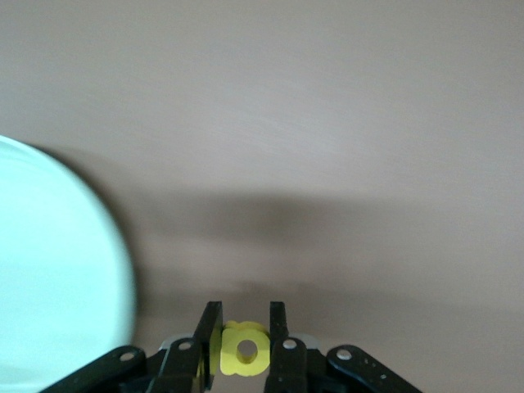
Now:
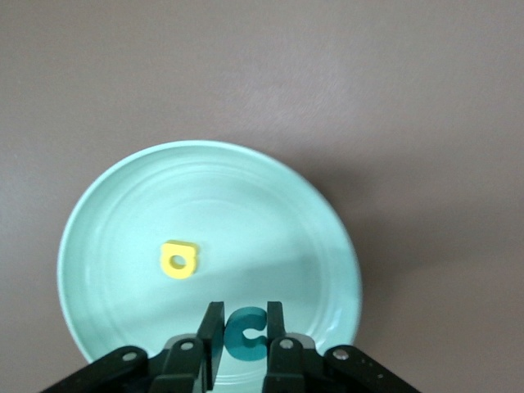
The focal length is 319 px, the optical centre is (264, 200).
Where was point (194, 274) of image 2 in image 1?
out of view
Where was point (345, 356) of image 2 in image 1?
on the gripper
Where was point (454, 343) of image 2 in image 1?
out of view
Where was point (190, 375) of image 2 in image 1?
on the gripper
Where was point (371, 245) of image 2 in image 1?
[159, 303]
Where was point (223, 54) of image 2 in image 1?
[92, 75]
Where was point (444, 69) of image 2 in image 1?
[275, 176]
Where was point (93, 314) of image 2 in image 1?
out of view
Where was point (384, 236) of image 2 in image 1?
[173, 299]
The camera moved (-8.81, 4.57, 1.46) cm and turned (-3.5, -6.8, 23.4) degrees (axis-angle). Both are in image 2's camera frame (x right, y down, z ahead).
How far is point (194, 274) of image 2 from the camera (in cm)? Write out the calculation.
In image 1: out of view, so can't triangulate
Estimated depth ~ 22.4 cm
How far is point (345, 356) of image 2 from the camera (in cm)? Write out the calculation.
In image 1: it moves with the camera, so can't triangulate
Estimated depth ~ 10.7 cm
